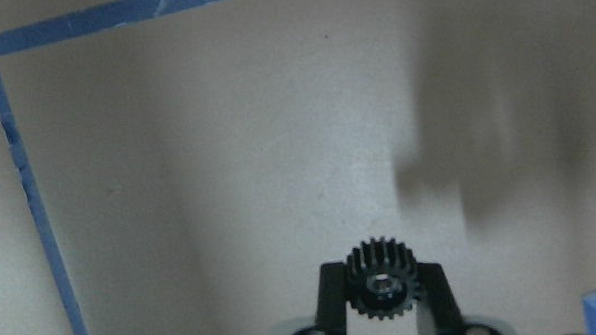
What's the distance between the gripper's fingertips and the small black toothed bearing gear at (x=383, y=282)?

1.6 centimetres

